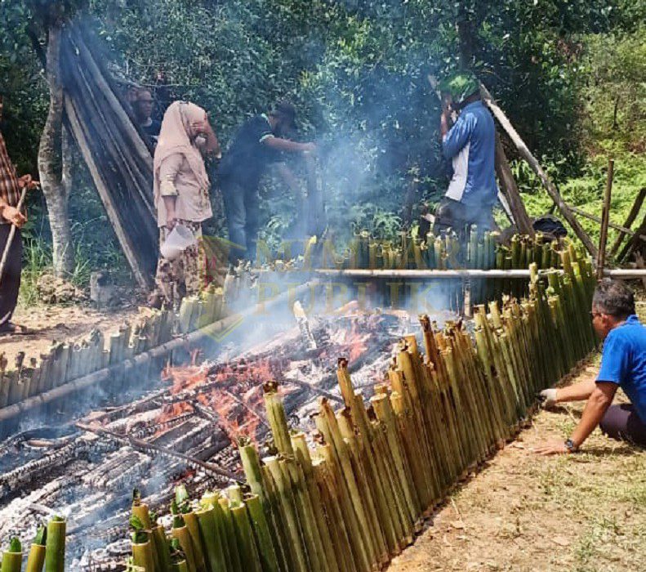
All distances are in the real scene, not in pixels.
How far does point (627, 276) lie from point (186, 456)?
4755 millimetres

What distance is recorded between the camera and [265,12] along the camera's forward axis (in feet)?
39.2

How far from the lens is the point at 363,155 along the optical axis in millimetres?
12188

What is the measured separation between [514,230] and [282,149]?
277 cm

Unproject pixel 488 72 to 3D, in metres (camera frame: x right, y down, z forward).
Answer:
(2.29, -2.95, 11.26)

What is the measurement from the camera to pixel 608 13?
10.2 m

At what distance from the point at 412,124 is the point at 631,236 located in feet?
11.3

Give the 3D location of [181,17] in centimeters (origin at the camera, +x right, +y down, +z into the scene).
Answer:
(-196, -371, 1130)

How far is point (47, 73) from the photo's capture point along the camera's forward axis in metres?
9.66

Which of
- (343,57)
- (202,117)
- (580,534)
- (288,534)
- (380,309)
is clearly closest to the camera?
(288,534)

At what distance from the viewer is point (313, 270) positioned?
7.36m

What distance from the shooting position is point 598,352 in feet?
22.4

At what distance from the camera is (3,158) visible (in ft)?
25.8

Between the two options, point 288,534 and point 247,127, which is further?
point 247,127

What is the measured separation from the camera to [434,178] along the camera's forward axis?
40.1 ft

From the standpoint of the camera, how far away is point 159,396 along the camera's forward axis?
4949 mm

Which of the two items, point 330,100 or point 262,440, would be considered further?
point 330,100

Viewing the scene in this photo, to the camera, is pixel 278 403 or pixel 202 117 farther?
pixel 202 117

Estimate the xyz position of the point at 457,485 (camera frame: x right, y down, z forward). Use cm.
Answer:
(72, 107, 437)

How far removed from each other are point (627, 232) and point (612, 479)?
19.4ft

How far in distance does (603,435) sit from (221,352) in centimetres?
271

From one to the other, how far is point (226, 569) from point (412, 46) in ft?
30.3

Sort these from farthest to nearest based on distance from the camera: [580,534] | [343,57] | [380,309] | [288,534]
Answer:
1. [343,57]
2. [380,309]
3. [580,534]
4. [288,534]
